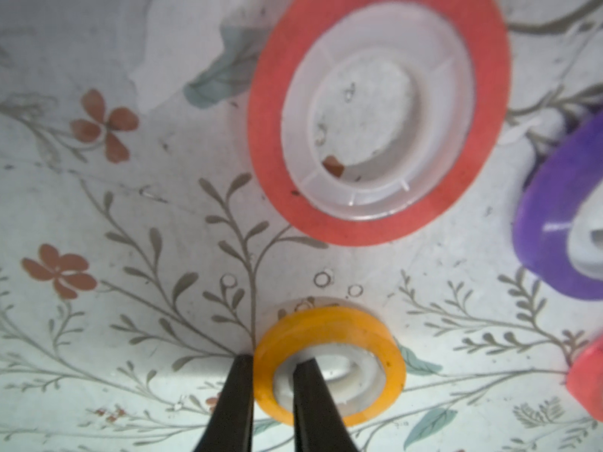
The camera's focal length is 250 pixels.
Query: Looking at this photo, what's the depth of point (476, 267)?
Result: 8.1 cm.
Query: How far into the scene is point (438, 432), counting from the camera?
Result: 12.3 cm.
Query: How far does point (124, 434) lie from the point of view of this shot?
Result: Roughly 10.8 cm.
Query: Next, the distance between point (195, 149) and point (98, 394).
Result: Somewhere around 10.4 cm.
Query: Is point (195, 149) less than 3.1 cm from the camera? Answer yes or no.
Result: No.
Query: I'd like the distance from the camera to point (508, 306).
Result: It's 9.0 cm away.
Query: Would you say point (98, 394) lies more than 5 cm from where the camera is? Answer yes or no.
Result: Yes.
